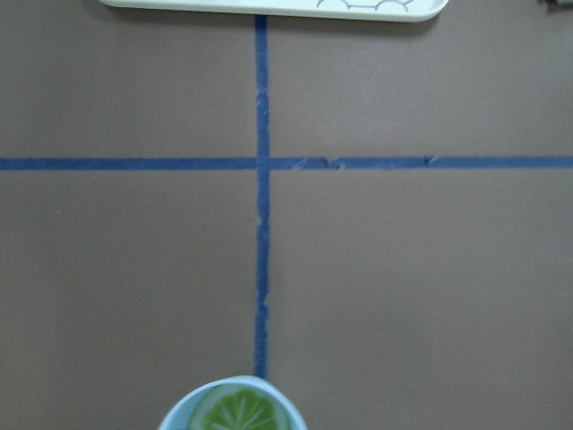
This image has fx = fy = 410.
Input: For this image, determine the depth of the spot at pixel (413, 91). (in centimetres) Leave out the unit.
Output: 33.7
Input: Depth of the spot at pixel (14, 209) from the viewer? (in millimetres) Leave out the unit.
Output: 302
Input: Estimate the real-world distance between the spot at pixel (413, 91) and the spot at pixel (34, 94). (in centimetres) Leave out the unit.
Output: 30.0
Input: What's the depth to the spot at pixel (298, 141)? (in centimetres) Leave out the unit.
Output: 32.3
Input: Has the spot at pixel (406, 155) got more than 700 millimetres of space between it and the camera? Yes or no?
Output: no
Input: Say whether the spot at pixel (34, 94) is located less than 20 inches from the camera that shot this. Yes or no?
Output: yes
